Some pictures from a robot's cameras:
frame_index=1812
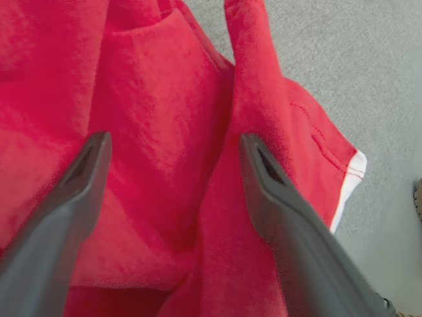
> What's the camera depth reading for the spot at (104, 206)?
10.1 cm
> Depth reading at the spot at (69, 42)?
8.4 cm
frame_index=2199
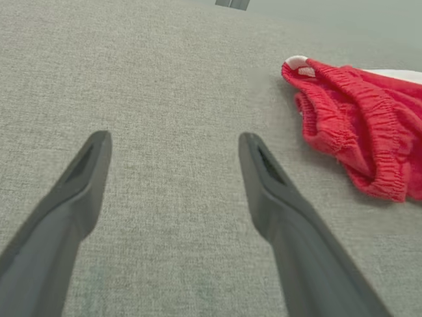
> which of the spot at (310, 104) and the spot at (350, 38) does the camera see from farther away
the spot at (350, 38)
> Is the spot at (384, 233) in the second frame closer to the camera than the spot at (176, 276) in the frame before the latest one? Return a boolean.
false
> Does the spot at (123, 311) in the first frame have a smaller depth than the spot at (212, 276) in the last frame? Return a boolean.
true
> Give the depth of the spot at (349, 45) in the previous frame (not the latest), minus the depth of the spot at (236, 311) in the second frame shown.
8.0 cm
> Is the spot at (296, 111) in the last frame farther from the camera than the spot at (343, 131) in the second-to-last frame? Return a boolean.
true
